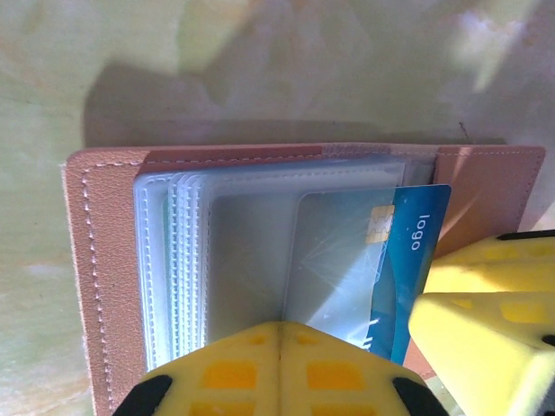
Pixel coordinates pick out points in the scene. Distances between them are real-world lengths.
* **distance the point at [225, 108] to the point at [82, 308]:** 5 centimeters
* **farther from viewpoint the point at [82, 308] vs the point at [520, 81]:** the point at [520, 81]
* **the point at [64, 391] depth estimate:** 9 centimeters
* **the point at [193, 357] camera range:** 7 centimeters
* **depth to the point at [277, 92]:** 9 centimeters
